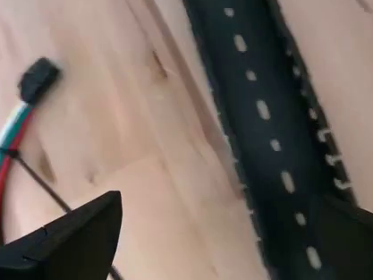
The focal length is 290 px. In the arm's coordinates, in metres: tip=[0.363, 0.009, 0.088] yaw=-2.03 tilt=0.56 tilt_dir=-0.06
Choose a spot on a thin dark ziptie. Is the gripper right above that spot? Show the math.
Thin dark ziptie: pixel (54, 191)
Where the gripper would land: (240, 206)
Offset right in the picture ≈ -0.144 m
Offset up in the picture ≈ 0.011 m
Picture right, in the arm's axes = (cos(yaw), sin(yaw)) = (cos(-2.03), sin(-2.03)) = (-0.443, -0.896)
Picture up, in the arm's axes = (-sin(yaw), cos(yaw)) = (0.896, -0.443)
Move = offset right × picture right + offset up × picture up = -0.144 × (-0.443, -0.896) + 0.011 × (0.896, -0.443) = (0.074, 0.124) m
Target = tip + move = (0.363, 0.009) + (0.074, 0.124) = (0.437, 0.133) m
Length of the move = √(0.074² + 0.124²) = 0.144 m
Lined up (within 0.02 m)? 0.144 ≥ 0.02, so no
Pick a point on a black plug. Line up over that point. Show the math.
Black plug: pixel (38, 80)
Where the gripper would land: (240, 206)
Offset right in the picture ≈ -0.151 m
Offset up in the picture ≈ 0.097 m
Picture right, in the arm's axes = (cos(yaw), sin(yaw)) = (cos(-2.03), sin(-2.03)) = (-0.443, -0.896)
Picture up, in the arm's axes = (-sin(yaw), cos(yaw)) = (0.896, -0.443)
Move = offset right × picture right + offset up × picture up = -0.151 × (-0.443, -0.896) + 0.097 × (0.896, -0.443) = (0.154, 0.092) m
Target = tip + move = (0.363, 0.009) + (0.154, 0.092) = (0.517, 0.101) m
Length of the move = √(0.154² + 0.092²) = 0.179 m
Lined up before moving (within 0.02 m)? 0.179 ≥ 0.02, so no
